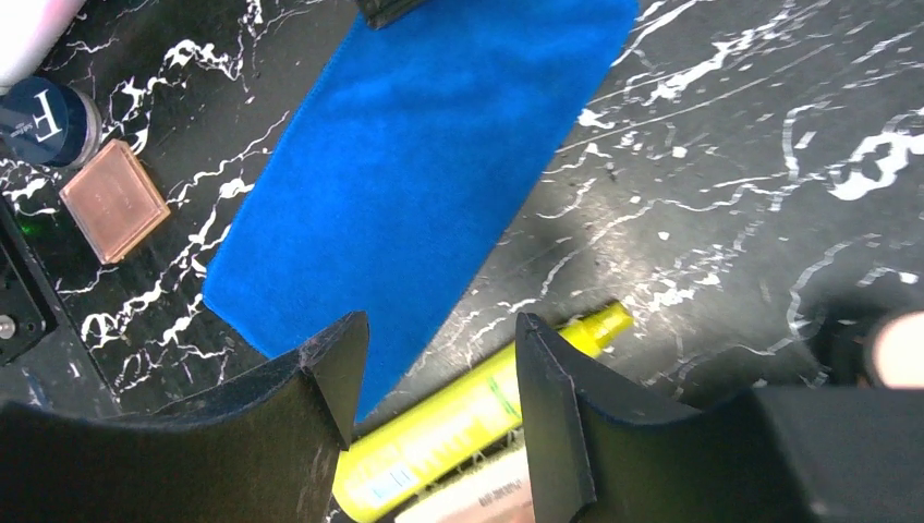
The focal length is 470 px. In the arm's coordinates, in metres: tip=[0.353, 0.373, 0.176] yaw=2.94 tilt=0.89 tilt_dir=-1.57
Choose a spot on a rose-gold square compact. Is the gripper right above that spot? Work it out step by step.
Rose-gold square compact: pixel (113, 201)
Spot straight below the gripper: (505, 291)
Offset right in the image ≈ -0.291 m
Offset up in the image ≈ 0.066 m
Image right, in the arm's axes = (cos(yaw), sin(yaw)) = (cos(2.94), sin(2.94)) = (-0.980, 0.200)
Image up, in the arm's axes = (-sin(yaw), cos(yaw)) = (-0.200, -0.980)
Move = offset right * image right + offset up * image up = -0.291 * (-0.980, 0.200) + 0.066 * (-0.200, -0.980) = (0.272, -0.123) m
Goal = tip + move = (0.353, 0.373) + (0.272, -0.123) = (0.625, 0.250) m
Distance to move = sqrt(0.272^2 + (-0.123)^2) = 0.299 m
Lined up (within 0.02 m)? 0.299 >= 0.02, so no
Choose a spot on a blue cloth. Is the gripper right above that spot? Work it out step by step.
Blue cloth: pixel (447, 98)
Spot straight below the gripper: (505, 291)
Offset right in the image ≈ -0.032 m
Offset up in the image ≈ 0.118 m
Image right, in the arm's axes = (cos(yaw), sin(yaw)) = (cos(2.94), sin(2.94)) = (-0.980, 0.200)
Image up, in the arm's axes = (-sin(yaw), cos(yaw)) = (-0.200, -0.980)
Move = offset right * image right + offset up * image up = -0.032 * (-0.980, 0.200) + 0.118 * (-0.200, -0.980) = (0.008, -0.122) m
Goal = tip + move = (0.353, 0.373) + (0.008, -0.122) = (0.361, 0.251) m
Distance to move = sqrt(0.008^2 + (-0.122)^2) = 0.122 m
Lined up (within 0.02 m)? 0.122 >= 0.02, so no
